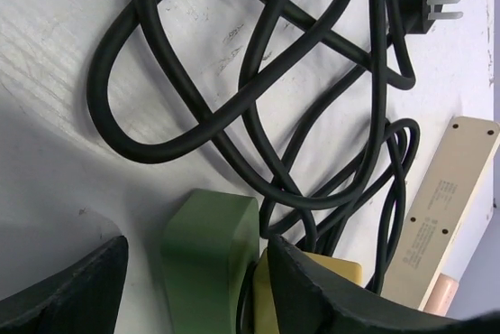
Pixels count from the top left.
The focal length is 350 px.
Q: A robot computes the horizontal offset from the beige power strip to the yellow plug in image pixels, with x increasing rightward. Is that offset positive or negative?
A: negative
Q: If the yellow plug and the beige power strip swapped places, would the yellow plug look smaller to the camera afterward?
A: yes
Q: Would you be wrong to say the beige power strip is in neither the centre nor the left of the picture?
A: no
